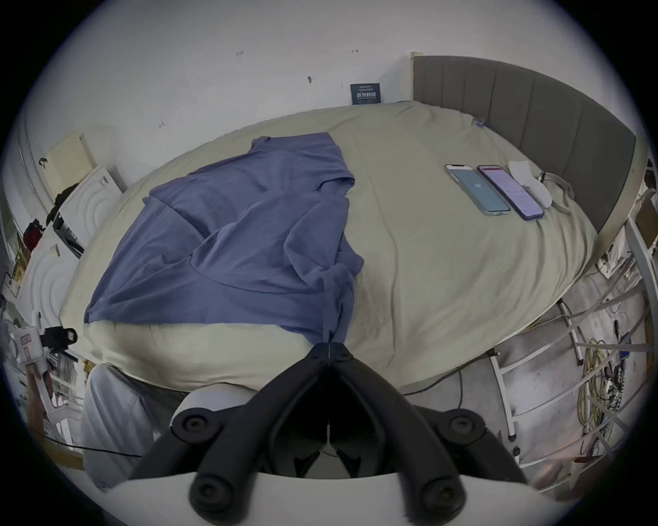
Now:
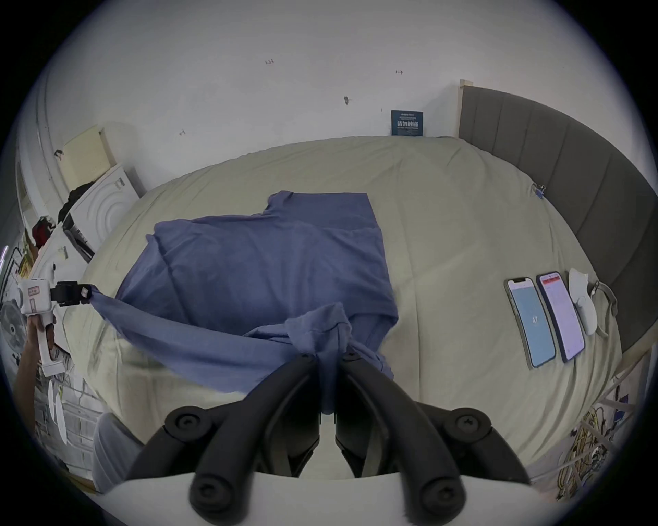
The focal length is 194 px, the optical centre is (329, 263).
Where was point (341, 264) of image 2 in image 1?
[311, 165]
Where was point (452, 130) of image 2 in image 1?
[407, 96]
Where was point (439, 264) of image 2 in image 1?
[386, 158]
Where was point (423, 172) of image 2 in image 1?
[375, 119]
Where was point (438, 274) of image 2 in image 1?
[385, 162]
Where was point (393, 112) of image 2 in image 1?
[352, 86]
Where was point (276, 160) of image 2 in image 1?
[252, 131]
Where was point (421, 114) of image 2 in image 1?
[377, 85]
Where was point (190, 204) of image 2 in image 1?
[179, 172]
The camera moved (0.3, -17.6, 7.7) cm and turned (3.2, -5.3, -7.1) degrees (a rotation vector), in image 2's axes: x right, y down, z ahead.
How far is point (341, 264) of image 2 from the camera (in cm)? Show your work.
In image 1: (311, 165)
Lens distortion: too large to triangulate
Depth by eye ≈ 28.4 cm
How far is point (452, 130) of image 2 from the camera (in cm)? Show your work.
In image 1: (407, 96)
Lens distortion: too large to triangulate
Depth by eye ≈ 76.9 cm
